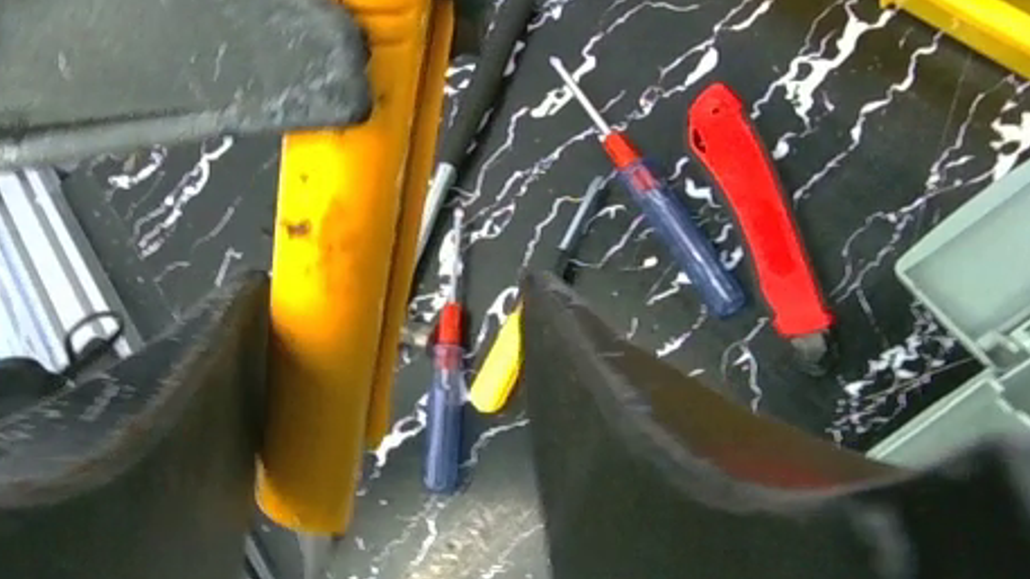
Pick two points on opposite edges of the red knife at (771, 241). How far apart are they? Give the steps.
Real size ~ 15.5 cm
Endpoints: (703, 93), (828, 363)
Apparent size = sqrt((828 - 703)**2 + (363 - 93)**2) = 298 px
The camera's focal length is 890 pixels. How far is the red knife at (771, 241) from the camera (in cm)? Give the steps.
Depth = focal length * real size / apparent size = 890 * 15.5 / 298 = 46.3 cm
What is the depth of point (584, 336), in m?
0.108
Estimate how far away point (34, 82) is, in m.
0.114
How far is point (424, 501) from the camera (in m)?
0.498
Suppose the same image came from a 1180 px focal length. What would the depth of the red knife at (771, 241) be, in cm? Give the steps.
Depth = focal length * real size / apparent size = 1180 * 15.5 / 298 = 61.4 cm
